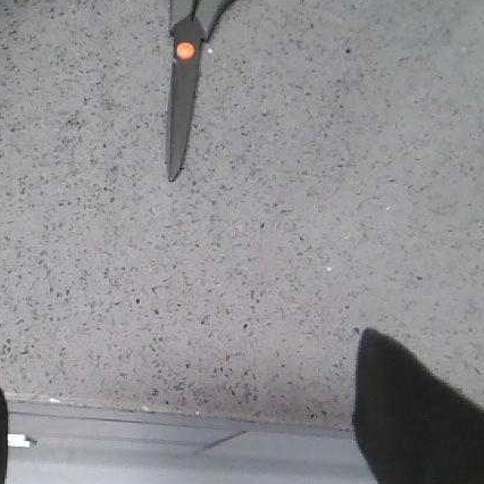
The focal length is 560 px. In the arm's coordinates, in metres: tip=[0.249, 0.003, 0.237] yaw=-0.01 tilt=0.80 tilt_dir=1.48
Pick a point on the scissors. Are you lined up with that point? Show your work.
Scissors: pixel (183, 65)
Where the gripper would land, going straight down: (165, 453)
Offset right in the picture ~ 0.012 m
Offset up in the picture ~ 0.204 m
Picture right, in the arm's axes = (cos(yaw), sin(yaw)) = (cos(-0.01), sin(-0.01)) = (1.000, -0.010)
Picture up, in the arm's axes = (-sin(yaw), cos(yaw)) = (0.010, 1.000)
Move = offset right * picture right + offset up * picture up = 0.012 * (1.000, -0.010) + 0.204 * (0.010, 1.000) = (0.014, 0.204) m
New position = tip + move = (0.249, 0.003) + (0.014, 0.204) = (0.263, 0.207) m
Distance to move = sqrt(0.014**2 + 0.204**2) = 0.204 m
Lined up (within 0.02 m)? 0.204 >= 0.02, so no
